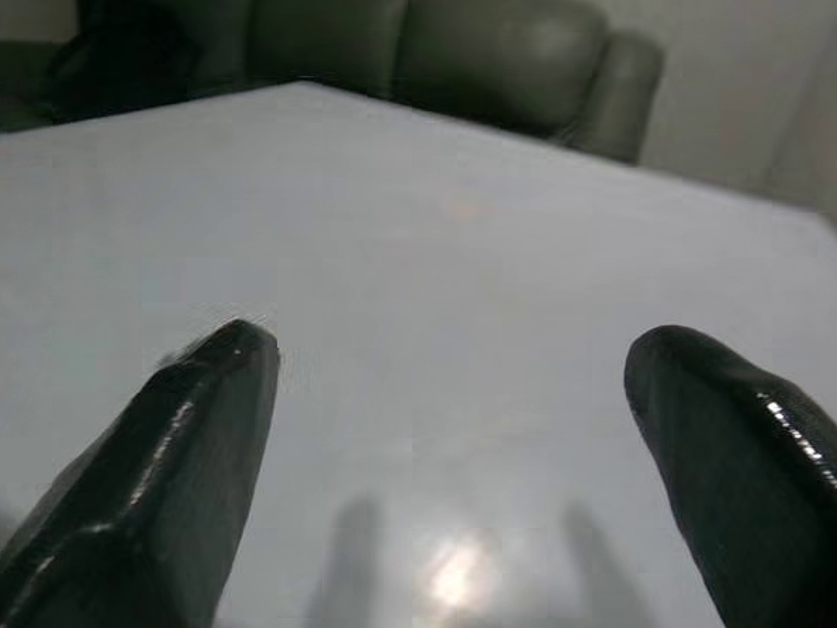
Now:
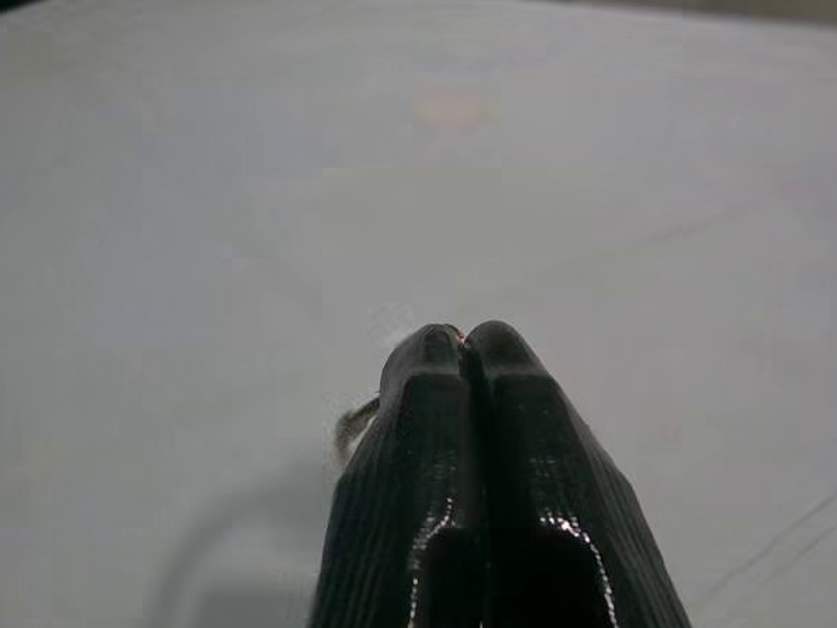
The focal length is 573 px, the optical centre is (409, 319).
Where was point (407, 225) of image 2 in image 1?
[377, 277]
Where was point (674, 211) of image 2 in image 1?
[567, 307]
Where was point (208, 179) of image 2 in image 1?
[267, 227]
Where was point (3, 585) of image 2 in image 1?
[96, 375]
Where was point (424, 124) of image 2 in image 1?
[426, 223]
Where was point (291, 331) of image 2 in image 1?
[278, 312]
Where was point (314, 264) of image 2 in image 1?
[308, 284]
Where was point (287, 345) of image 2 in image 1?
[272, 317]
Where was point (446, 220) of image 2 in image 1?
[404, 279]
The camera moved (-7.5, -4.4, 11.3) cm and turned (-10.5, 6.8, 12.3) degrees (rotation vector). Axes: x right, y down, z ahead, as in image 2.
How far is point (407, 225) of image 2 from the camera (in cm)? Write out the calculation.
Same point in image 1: (377, 277)
Lens distortion: small
Corrected for the turn = (377, 277) rotated by (10.5, -6.8, -12.3) degrees = (286, 184)
Shift in x = 286 - 407 = -121 px
Pixels from centre = 286 - 409 = -123 px
Depth = (focal length × move right - pixels from centre × move ahead) / shift = (573 × (-7.5) - (-123) × 11.3) / (-121) = (-4297.5 - (-1389.9)) / (-121) = -2907.6 / (-121) = 24.0 cm
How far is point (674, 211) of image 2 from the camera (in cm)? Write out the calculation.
Same point in image 1: (567, 307)
Lens distortion: small
Corrected for the turn = (567, 307) rotated by (10.5, -6.8, -12.3) degrees = (482, 176)
Shift in x = 482 - 674 = -192 px
Pixels from centre = 482 - 409 = 73 px
Depth = (focal length × move right - pixels from centre × move ahead) / shift = (573 × (-7.5) - 73 × 11.3) / (-192) = (-4297.5 - 824.9) / (-192) = -5122.4 / (-192) = 26.7 cm
